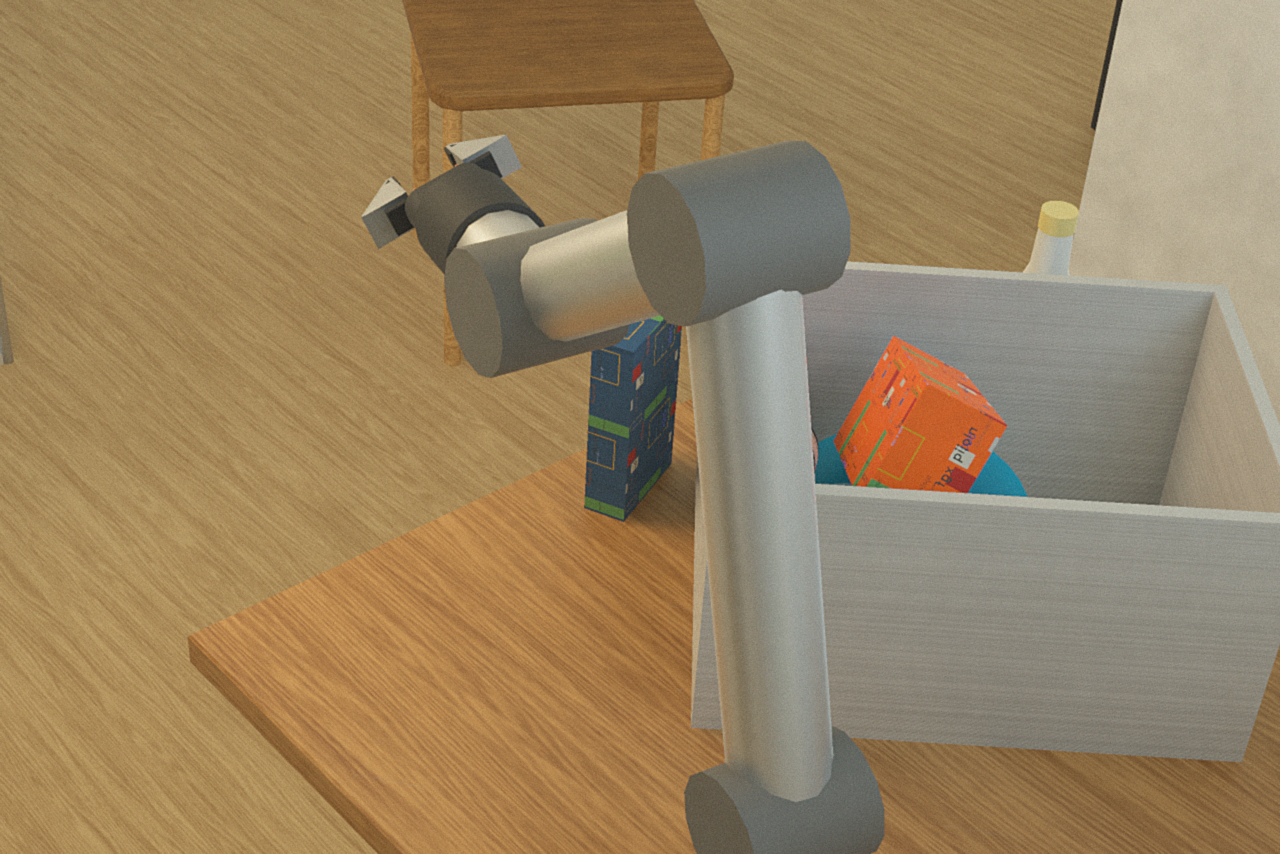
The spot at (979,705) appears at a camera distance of 1.43 metres.
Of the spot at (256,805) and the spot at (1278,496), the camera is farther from the spot at (256,805).
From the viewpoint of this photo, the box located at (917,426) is 1.37 metres away.
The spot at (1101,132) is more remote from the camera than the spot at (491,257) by 0.83 metres.
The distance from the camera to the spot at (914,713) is 1.43 metres.
